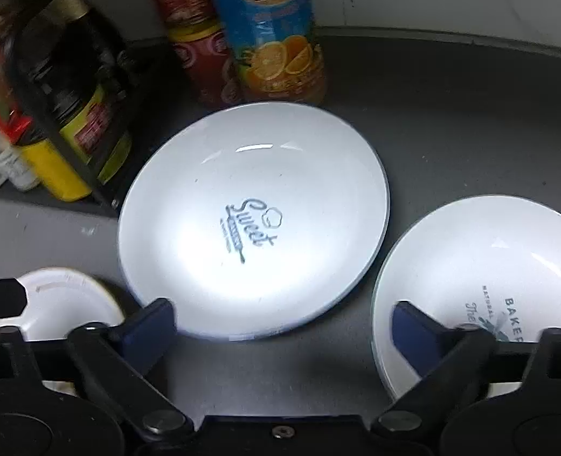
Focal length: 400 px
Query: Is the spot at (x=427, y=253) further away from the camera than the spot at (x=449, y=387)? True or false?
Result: True.
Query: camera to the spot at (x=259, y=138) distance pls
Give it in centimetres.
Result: 32.5 cm.
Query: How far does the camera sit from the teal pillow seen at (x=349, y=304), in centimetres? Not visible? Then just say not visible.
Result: not visible
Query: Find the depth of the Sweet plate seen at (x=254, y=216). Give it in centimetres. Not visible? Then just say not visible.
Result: 30.7 cm.
